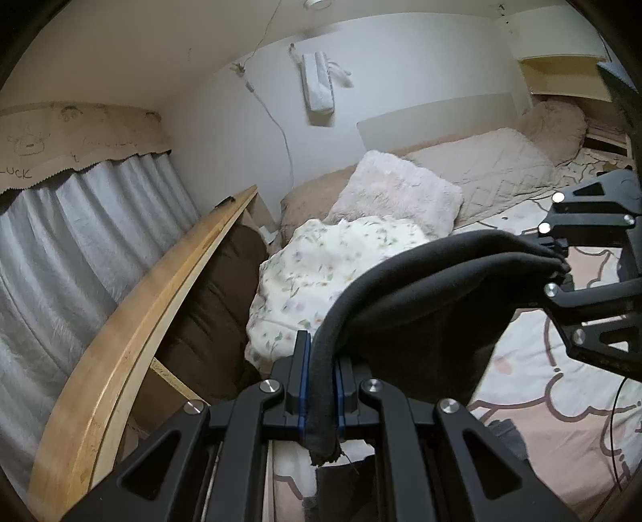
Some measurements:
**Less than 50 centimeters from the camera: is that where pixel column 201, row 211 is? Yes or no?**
no

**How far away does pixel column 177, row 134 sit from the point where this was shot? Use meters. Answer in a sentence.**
In this image, the depth of pixel column 177, row 134 is roughly 0.913 meters.

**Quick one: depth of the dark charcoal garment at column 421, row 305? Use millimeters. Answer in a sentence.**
Along the camera's viewing axis, the dark charcoal garment at column 421, row 305 is 84 millimeters out.

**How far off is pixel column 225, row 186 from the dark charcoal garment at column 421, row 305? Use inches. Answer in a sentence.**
As the crow flies, the dark charcoal garment at column 421, row 305 to pixel column 225, row 186 is 46.9 inches.

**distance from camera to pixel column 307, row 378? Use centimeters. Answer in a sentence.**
Pixel column 307, row 378 has a depth from the camera of 8.2 centimeters.

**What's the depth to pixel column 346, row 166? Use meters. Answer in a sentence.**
Measured from the camera, pixel column 346, row 166 is 1.095 meters away.

